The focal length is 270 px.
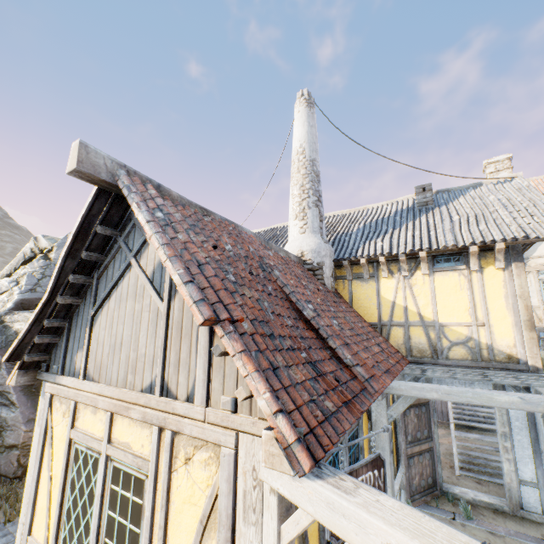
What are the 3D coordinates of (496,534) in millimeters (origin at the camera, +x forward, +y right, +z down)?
(5230, 4323, 5042)

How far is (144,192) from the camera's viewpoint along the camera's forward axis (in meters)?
3.36

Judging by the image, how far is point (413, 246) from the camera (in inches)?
286

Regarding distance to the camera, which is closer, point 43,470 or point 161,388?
point 161,388

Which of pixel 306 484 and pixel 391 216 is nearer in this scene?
pixel 306 484

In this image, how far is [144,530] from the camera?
2.58 meters

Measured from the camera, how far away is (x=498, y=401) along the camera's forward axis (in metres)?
3.96

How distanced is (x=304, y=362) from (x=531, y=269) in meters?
17.4

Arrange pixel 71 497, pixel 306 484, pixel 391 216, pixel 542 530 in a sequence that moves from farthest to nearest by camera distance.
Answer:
pixel 391 216 → pixel 542 530 → pixel 71 497 → pixel 306 484

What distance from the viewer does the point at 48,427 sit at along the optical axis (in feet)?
12.8

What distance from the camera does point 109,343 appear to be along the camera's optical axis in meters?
3.53

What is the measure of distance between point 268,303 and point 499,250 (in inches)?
241

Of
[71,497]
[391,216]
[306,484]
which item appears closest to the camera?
[306,484]

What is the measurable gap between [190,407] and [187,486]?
669 millimetres

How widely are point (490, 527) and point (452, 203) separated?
27.2ft

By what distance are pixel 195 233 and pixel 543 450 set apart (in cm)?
798

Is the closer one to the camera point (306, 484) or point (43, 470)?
point (306, 484)

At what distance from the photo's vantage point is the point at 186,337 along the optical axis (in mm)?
2828

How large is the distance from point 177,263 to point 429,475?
7743mm

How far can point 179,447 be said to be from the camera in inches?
102

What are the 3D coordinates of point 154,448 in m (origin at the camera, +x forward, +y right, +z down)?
(2.70, -1.17, 1.75)

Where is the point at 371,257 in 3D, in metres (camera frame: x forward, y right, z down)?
(7.83, 2.87, -0.40)

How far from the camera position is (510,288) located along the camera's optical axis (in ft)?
21.1
